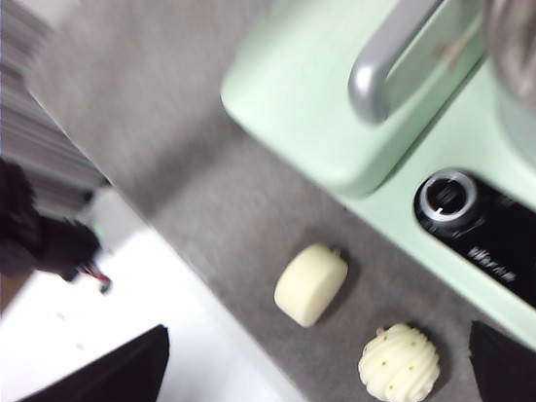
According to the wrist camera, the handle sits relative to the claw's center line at 94 mm up.
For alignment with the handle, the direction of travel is right.
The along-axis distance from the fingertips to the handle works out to 188 mm.
